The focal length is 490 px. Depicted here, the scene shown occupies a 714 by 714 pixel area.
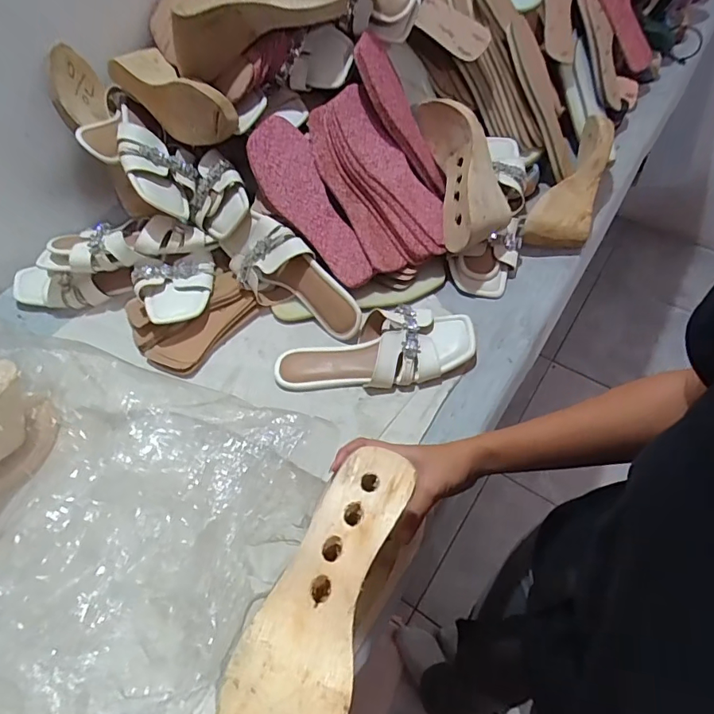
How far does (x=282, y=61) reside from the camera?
2.056 feet

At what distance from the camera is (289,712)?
299 millimetres

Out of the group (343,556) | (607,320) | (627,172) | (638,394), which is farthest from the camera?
(607,320)

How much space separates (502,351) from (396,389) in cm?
14.1

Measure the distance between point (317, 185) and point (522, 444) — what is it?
0.409 metres

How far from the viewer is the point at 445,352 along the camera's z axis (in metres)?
0.589

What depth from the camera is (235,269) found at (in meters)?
0.652

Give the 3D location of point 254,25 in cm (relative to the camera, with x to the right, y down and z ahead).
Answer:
(-12.0, -38.5, 56.4)

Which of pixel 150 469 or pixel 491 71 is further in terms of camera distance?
pixel 491 71

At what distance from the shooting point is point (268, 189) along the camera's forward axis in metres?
0.630

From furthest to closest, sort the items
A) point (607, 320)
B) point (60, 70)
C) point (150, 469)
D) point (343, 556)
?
point (607, 320)
point (60, 70)
point (150, 469)
point (343, 556)

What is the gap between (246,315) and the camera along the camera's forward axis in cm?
64.9

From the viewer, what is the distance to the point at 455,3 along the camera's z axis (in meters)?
0.631

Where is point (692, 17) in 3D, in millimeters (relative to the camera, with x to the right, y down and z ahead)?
(660, -669, 955)

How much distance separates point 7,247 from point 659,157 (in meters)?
1.501

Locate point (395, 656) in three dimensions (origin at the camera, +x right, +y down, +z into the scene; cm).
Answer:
(8.2, 63.7, 103.1)

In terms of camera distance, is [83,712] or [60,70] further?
[60,70]

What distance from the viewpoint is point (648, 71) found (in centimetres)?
84.7

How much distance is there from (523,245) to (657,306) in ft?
3.502

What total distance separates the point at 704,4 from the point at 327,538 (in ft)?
4.072

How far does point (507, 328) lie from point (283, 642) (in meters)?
0.437

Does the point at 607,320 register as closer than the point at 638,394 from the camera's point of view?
No

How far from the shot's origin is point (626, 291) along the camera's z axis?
147.3 centimetres
